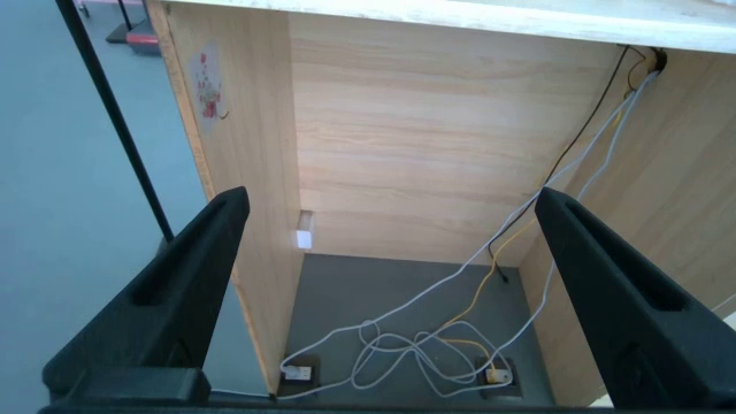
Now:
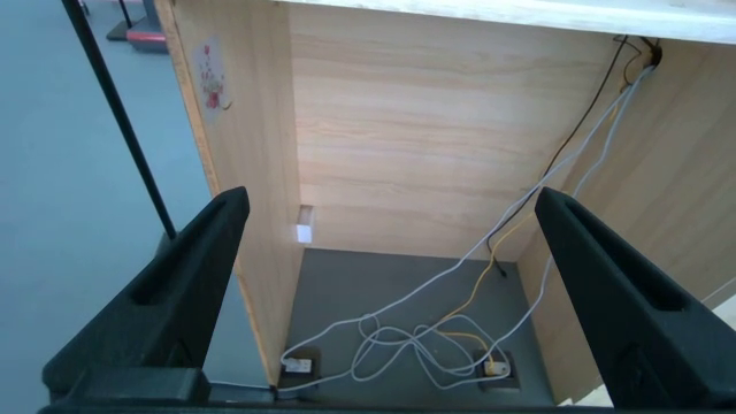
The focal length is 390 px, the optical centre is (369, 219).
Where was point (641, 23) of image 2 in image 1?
[652, 34]
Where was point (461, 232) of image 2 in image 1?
[463, 238]
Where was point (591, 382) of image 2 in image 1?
[595, 391]
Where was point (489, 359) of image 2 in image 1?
[491, 366]
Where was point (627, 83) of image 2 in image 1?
[631, 88]
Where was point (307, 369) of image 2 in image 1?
[307, 377]
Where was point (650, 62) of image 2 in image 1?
[654, 67]
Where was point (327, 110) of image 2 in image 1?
[327, 116]
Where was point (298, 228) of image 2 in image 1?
[298, 233]
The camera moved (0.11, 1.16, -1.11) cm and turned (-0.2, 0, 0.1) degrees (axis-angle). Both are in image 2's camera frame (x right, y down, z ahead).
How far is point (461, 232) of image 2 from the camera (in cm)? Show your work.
In image 1: (463, 238)
Lens distortion: small
Without the rotation = (463, 238) rotated by (0.2, 0, -0.1) degrees = (463, 236)
Disparity in y = 236 - 232 = 4 px, too small to triangulate
Estimated depth ≈ 122.0 cm
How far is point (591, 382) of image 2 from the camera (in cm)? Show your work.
In image 1: (595, 391)
Lens distortion: small
Without the rotation = (595, 391) rotated by (0.2, 0, -0.1) degrees = (595, 389)
Disparity in y = 389 - 382 = 7 px, too small to triangulate
Estimated depth ≈ 91.7 cm
